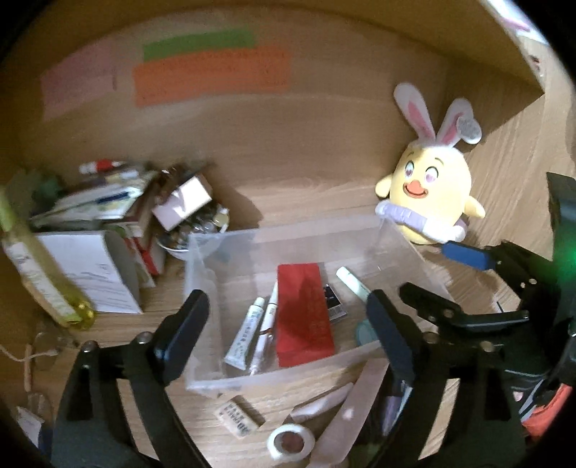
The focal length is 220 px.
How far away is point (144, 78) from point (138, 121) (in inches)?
2.41

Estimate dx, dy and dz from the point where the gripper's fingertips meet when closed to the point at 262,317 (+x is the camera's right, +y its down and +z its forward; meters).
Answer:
(-0.028, 0.061, 0.108)

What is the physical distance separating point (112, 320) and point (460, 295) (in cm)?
52.0

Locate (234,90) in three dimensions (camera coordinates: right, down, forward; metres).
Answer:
(-0.069, -0.187, 0.242)

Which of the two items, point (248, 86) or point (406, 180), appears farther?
point (406, 180)

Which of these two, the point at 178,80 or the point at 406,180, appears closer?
the point at 178,80

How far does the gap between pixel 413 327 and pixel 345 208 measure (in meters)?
0.37

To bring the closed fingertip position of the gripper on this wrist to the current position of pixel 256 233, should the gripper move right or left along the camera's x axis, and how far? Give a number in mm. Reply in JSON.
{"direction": "left", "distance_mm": 34}

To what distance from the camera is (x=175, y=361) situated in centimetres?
6.7

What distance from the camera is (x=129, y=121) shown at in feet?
0.71

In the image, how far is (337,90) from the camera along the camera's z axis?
0.27m

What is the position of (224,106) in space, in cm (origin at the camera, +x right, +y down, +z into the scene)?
(-8.4, -16.8, 25.2)

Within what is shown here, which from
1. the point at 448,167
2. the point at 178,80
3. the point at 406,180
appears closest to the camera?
the point at 178,80

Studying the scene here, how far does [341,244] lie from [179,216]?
8.52 inches

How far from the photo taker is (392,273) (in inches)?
11.17

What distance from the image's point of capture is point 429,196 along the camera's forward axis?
28.5cm

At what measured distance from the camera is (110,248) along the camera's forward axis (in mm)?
166

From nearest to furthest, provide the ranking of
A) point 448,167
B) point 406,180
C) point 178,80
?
point 178,80
point 448,167
point 406,180

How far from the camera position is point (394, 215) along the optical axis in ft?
1.05

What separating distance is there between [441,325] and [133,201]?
0.922 feet

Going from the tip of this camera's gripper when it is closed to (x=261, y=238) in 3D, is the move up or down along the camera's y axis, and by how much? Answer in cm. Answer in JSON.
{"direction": "up", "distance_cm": 2.9}

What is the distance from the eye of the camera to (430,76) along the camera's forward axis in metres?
0.27

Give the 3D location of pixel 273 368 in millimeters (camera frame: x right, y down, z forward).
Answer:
(-15, 140, 199)

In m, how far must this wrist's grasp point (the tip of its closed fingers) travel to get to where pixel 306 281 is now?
0.14

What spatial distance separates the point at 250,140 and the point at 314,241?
0.551 ft

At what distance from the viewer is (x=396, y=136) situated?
348mm

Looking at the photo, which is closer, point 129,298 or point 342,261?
point 129,298
